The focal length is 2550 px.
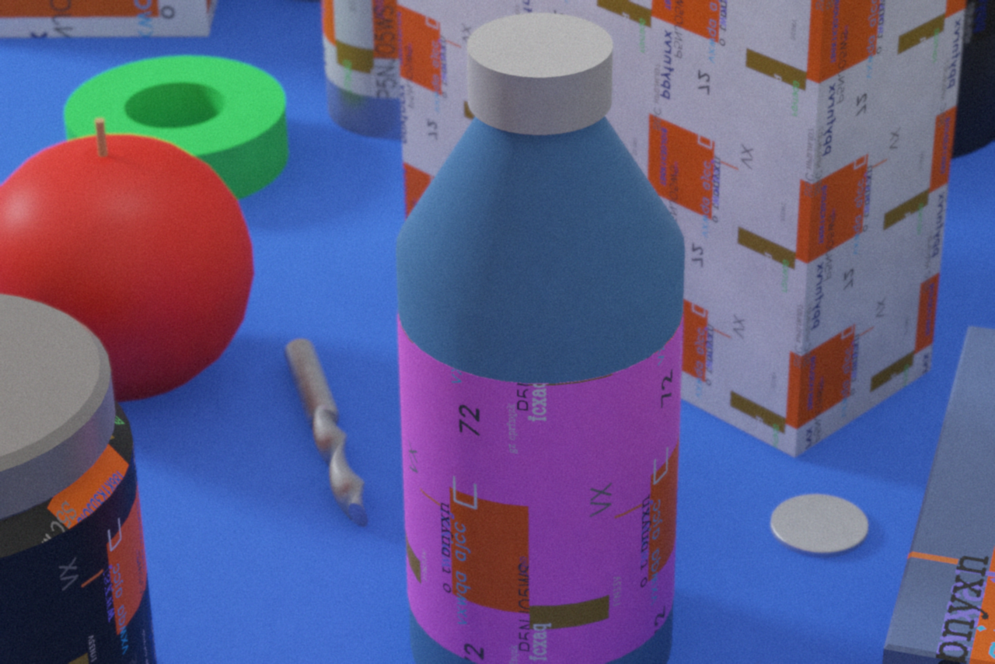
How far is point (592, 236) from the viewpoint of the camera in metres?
0.523

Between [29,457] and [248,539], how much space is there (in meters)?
0.140

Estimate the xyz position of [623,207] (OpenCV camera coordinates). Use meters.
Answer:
(0.026, -0.026, 0.528)

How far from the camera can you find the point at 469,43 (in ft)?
1.717

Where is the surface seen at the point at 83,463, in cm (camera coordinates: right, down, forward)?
(-8.4, 2.7, 51.9)

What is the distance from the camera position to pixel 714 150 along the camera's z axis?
642 mm

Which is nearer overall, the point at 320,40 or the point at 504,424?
the point at 504,424

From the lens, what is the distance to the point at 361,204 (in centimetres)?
78.4

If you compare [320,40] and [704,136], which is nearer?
[704,136]

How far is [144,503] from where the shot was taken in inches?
25.72

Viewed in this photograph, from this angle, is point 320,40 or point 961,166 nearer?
point 961,166

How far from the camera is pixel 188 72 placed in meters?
0.818

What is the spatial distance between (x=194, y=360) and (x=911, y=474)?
0.622 feet

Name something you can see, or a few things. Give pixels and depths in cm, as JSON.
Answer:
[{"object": "coin", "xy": [819, 525], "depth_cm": 63.9}]

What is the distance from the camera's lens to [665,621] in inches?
23.16

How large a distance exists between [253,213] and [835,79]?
9.05 inches

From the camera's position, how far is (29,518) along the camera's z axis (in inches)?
20.18

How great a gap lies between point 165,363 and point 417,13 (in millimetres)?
123
